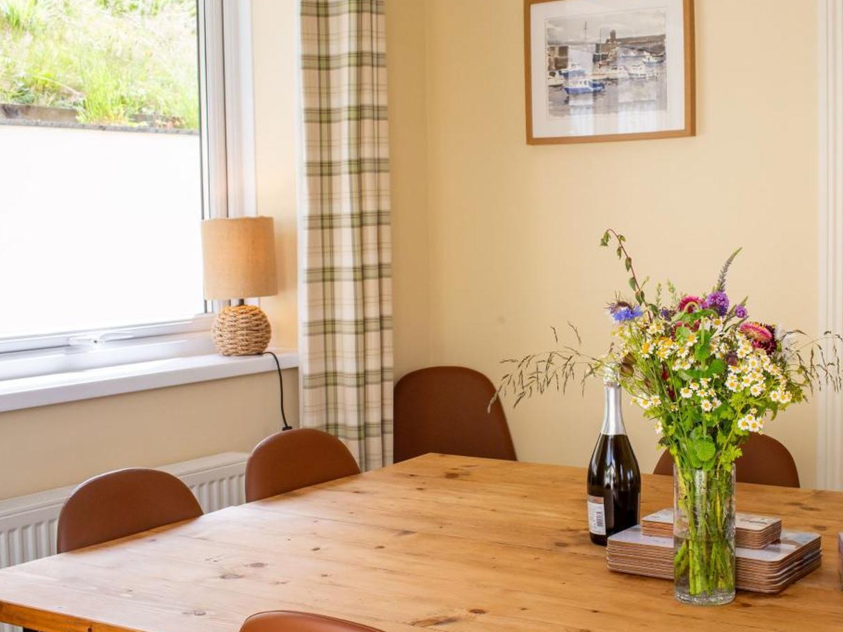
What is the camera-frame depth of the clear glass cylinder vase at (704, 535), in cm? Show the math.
Opposite edges: (704, 469), (704, 606)
Actual size parallel to the image plane ~ 21.0 cm
Size in pixels = 606 - 469 = 137 px
Focal length ~ 1200 px
Depth = focal length * actual size / size in pixels = 1200 * 21.0 / 137 = 183.9 cm
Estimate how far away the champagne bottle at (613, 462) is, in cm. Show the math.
Opposite edges: (606, 382), (604, 544)
Actual size parallel to the image plane ~ 29.3 cm
Size in pixels = sqrt((606 - 604)**2 + (544 - 382)**2) = 162 px
Depth = focal length * actual size / size in pixels = 1200 * 29.3 / 162 = 217.0 cm
